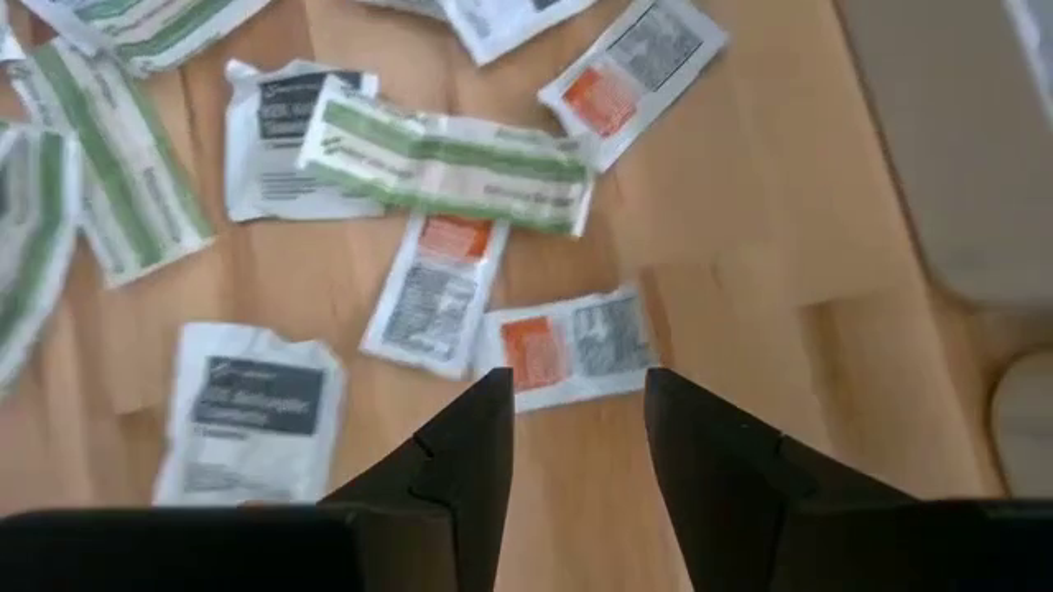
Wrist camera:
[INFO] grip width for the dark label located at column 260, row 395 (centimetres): 2.0
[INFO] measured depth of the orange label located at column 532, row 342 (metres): 0.164
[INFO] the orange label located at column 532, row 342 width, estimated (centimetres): 1.7
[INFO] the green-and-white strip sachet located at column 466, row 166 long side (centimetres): 8.5
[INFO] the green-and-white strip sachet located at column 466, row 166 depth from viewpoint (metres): 0.167
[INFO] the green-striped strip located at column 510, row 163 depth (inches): 6.6
